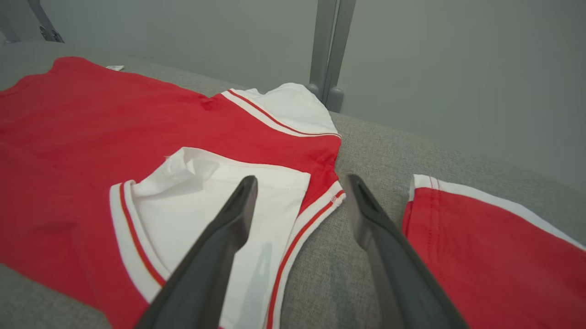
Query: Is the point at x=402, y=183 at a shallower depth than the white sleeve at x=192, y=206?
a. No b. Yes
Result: a
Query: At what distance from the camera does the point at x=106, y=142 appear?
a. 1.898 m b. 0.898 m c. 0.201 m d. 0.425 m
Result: c
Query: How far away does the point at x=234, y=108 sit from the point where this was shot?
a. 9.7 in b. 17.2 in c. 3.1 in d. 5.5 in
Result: a
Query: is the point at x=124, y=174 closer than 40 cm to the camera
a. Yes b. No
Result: a
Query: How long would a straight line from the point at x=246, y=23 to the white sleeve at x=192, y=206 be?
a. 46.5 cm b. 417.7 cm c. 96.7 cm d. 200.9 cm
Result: a
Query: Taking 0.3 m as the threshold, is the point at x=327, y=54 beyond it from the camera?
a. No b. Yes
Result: b
